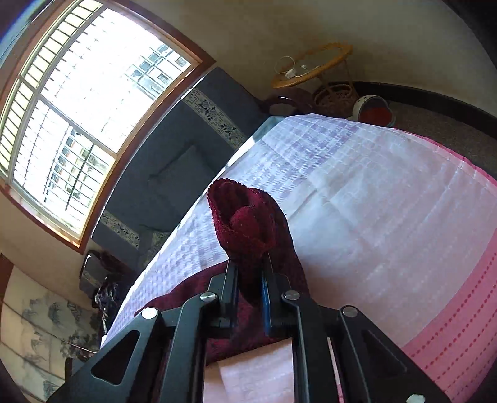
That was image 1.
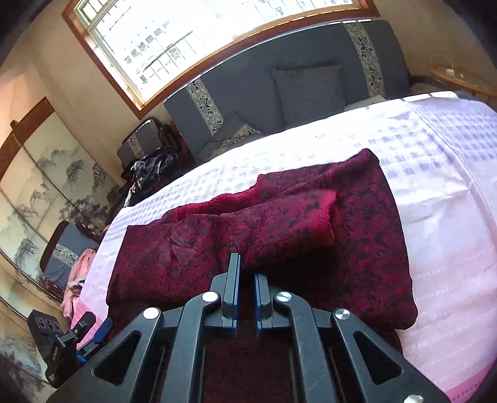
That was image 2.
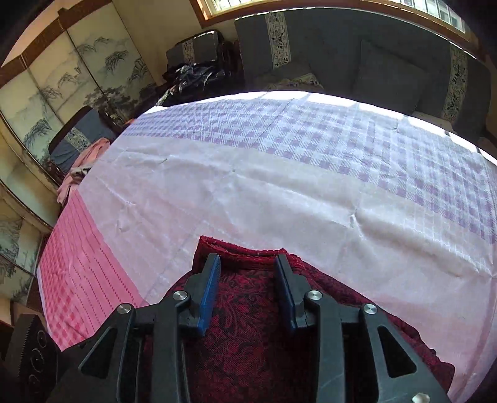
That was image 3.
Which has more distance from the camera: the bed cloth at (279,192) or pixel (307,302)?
bed cloth at (279,192)
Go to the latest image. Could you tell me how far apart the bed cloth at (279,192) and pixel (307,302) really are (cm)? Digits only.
14.8
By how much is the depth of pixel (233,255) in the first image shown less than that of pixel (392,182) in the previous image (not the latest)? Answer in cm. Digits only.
6.3
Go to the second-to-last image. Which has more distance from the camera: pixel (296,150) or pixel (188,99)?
pixel (188,99)
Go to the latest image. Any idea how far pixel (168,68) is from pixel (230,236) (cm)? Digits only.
173.1
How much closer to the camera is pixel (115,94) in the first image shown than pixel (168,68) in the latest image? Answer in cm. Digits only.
17.9
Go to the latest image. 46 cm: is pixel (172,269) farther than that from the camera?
no
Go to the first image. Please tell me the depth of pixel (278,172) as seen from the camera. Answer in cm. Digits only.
31.1
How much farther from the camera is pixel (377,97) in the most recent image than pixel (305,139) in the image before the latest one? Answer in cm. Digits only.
29.6
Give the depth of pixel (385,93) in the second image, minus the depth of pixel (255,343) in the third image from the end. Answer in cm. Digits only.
54.4
